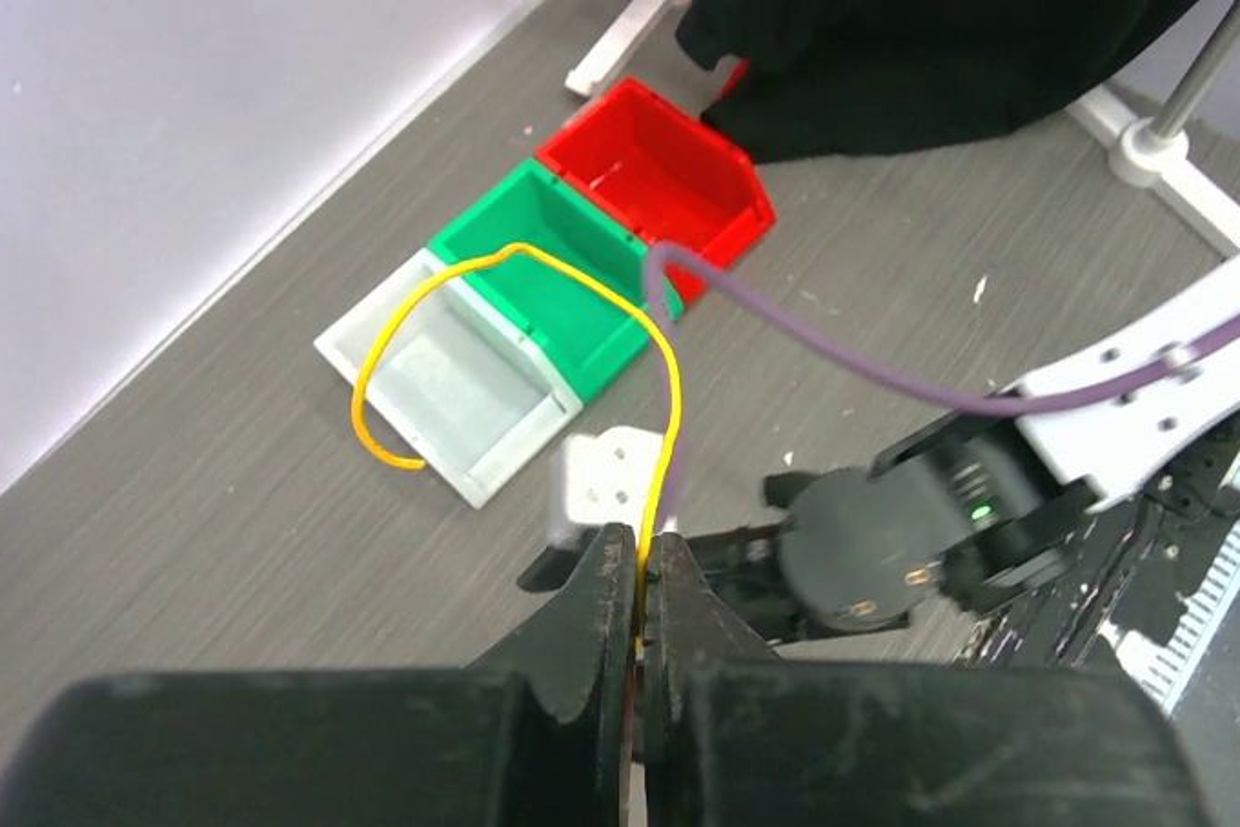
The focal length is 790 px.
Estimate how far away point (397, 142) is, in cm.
79.0
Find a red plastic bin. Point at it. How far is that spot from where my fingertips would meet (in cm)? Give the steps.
Where the fingertips would meet: pixel (634, 536), depth ≈ 14.9 cm
Red plastic bin: pixel (634, 153), depth ≈ 76.3 cm
Ahead = object depth − fingertip depth = 76.3 − 14.9 = 61.4 cm
Right of the fingertips ≈ -1.0 cm
Down from the fingertips ≈ -29.7 cm
Total distance = √(ahead² + right² + down²) = √(61.4² + (-1.0)² + (-29.7)²) = 68.2 cm
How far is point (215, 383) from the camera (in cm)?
70.9
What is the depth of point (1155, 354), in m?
0.300
